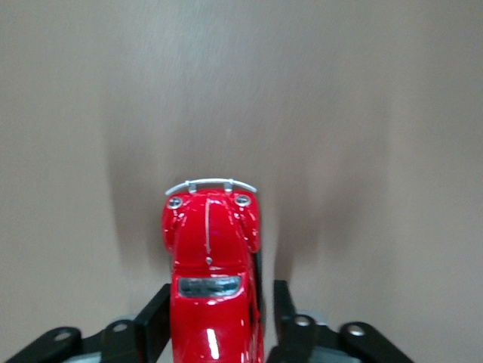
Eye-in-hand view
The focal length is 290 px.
(1) How far is the glossy red beetle toy from the end effector fingertips, in centimetres? Just the number.
Solution: 5.9
